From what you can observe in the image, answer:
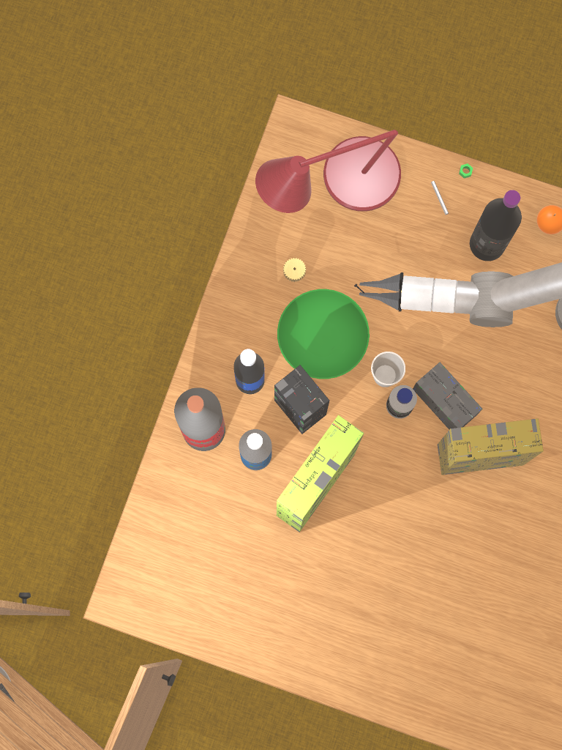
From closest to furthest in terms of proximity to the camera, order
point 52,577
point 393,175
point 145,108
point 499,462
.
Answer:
point 499,462 → point 393,175 → point 52,577 → point 145,108

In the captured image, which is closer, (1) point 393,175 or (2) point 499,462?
(2) point 499,462

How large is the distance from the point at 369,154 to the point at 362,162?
0.074 ft

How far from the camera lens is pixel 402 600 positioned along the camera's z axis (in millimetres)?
2689

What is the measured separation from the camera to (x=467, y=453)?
2534mm

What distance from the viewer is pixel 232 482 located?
107.59 inches

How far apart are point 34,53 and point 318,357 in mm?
1576

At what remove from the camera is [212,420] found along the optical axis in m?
2.506

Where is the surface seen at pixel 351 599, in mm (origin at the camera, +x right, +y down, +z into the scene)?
(141, 447, 2689)

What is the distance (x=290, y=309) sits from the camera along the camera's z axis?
276.6 cm

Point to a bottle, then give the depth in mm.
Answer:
[401, 401], 2650 mm

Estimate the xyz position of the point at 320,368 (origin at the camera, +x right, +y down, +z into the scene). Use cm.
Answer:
(8.2, -1.4, 276.7)

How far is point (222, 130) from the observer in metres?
3.790

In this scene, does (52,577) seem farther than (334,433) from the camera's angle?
Yes

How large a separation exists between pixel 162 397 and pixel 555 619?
1361mm

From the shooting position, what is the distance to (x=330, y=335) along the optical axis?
2789mm

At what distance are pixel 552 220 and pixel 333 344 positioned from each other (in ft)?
1.711

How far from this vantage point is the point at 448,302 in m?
2.666
